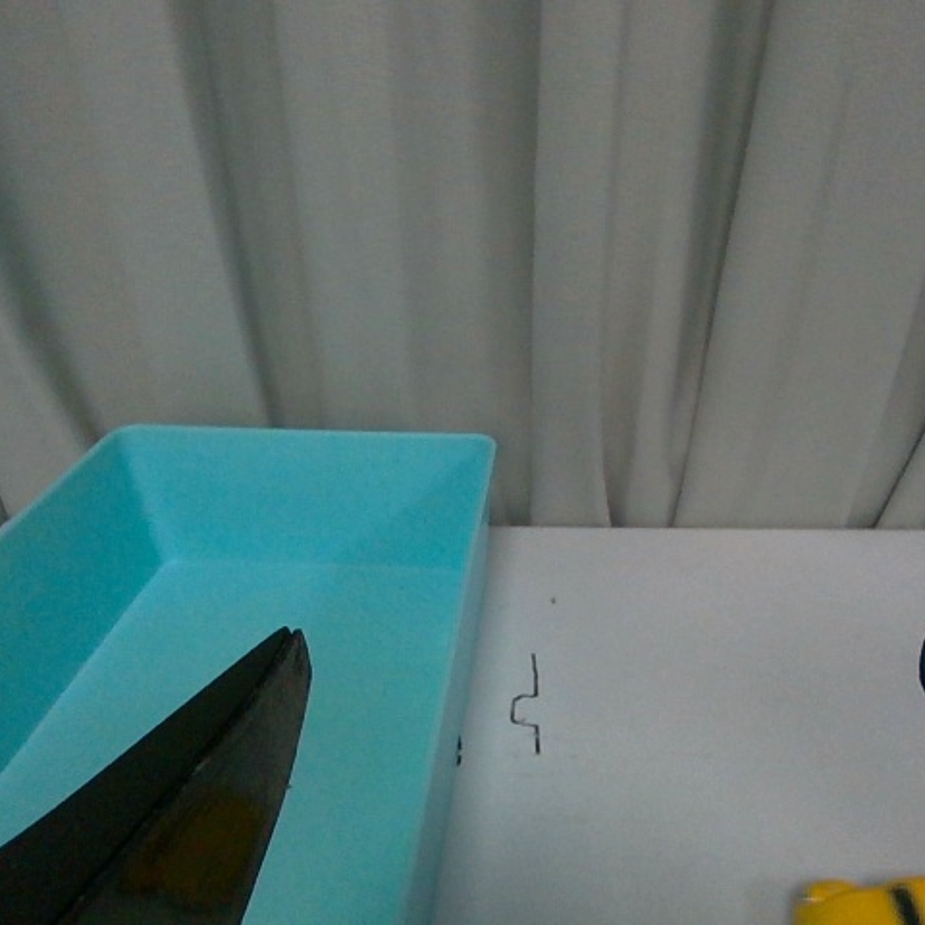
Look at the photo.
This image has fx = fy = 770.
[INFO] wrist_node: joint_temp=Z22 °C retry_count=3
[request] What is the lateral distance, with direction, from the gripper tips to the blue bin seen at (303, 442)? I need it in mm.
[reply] left by 153mm
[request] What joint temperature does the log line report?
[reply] The log line reports a joint temperature of Z22 °C.
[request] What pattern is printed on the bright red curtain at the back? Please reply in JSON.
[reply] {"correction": "The curtain is pale grey, not bright red", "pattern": "none visible, just plain folds"}
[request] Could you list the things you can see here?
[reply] I can see a turquoise bin, a white table with black marks on it, a pale curtain, a dark gripper finger, part of a yellow object with a black stripe, and a sliver of something dark at the right edge.
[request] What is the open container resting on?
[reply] It is resting on a white tabletop.
